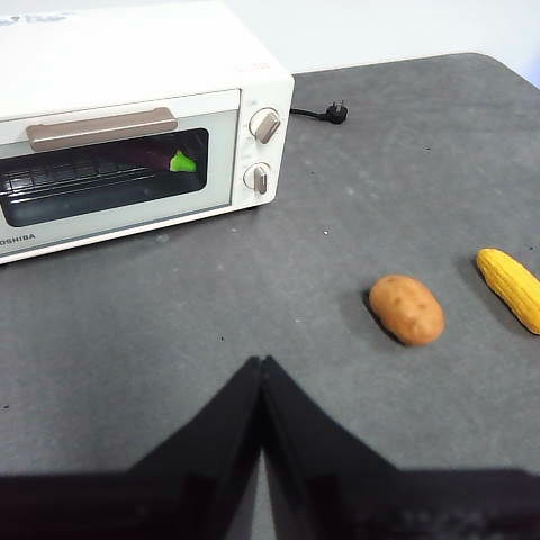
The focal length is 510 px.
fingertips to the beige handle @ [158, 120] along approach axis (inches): 15.9
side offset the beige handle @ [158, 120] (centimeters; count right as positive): -9.9
